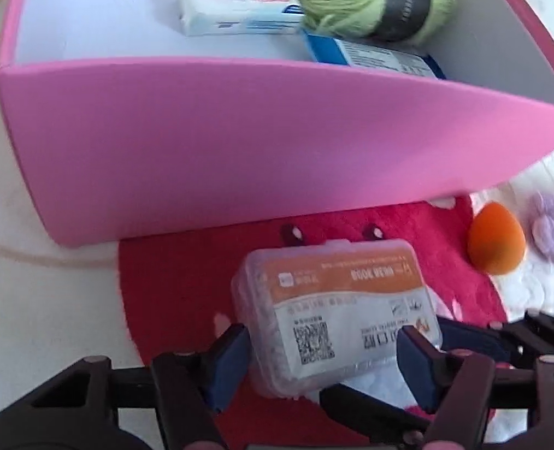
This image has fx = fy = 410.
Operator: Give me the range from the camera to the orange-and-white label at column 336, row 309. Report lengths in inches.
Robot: 5.9
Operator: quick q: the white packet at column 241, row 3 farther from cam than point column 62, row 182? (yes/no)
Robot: yes
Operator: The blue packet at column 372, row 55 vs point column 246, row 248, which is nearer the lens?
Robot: point column 246, row 248
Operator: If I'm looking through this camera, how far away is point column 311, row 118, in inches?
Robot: 4.7
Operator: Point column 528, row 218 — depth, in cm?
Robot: 28.9
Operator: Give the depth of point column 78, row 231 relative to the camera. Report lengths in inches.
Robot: 5.9
